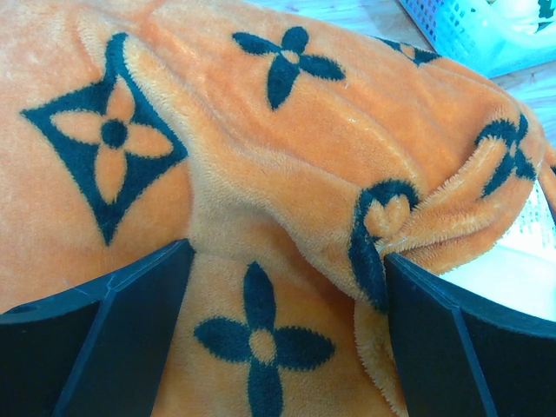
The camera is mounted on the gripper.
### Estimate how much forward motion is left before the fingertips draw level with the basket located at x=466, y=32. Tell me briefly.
About 32.8cm.

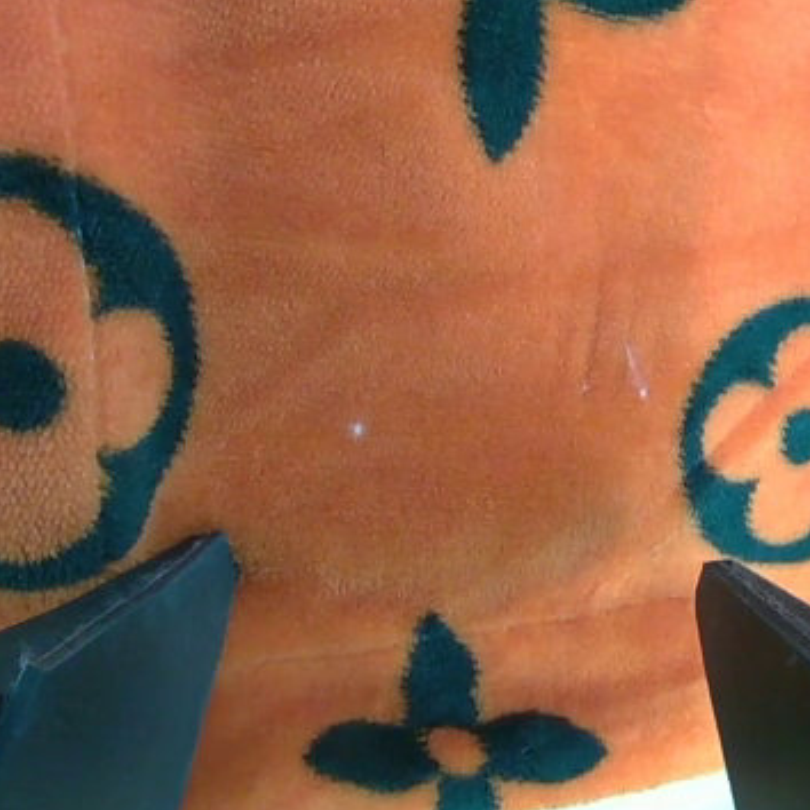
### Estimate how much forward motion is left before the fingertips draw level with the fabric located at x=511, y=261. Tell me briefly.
About 4.3cm.

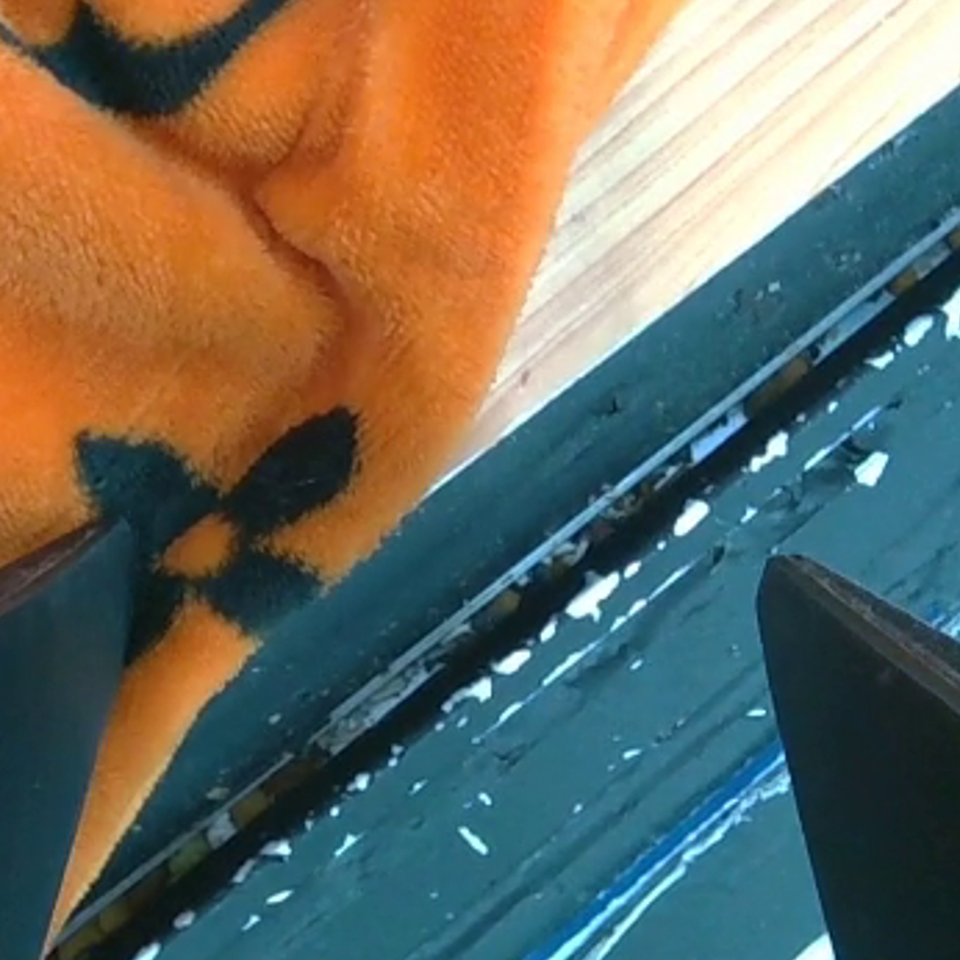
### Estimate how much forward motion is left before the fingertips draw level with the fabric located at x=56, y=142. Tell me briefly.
About 2.0cm.

